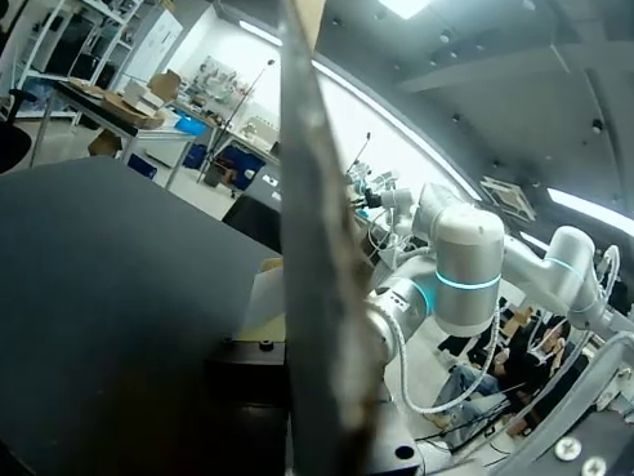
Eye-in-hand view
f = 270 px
(1) Need to know the nearer one: pixel [156, 430] or pixel [146, 165].
Solution: pixel [156, 430]
(2) Which one is less deep in the scene, pixel [210, 238] or pixel [353, 138]?
Solution: pixel [210, 238]
(3) What depth does the camera see pixel [433, 167] at? A rough figure will do. Spell it out.
Solution: eighteen feet
(4) Distance of pixel [433, 167] relative to pixel [193, 79]? A rough figure will do. Spell it out.
Solution: seventeen feet
(5) Depth comparison between pixel [138, 188] and pixel [193, 79]: which is farther?
Solution: pixel [193, 79]
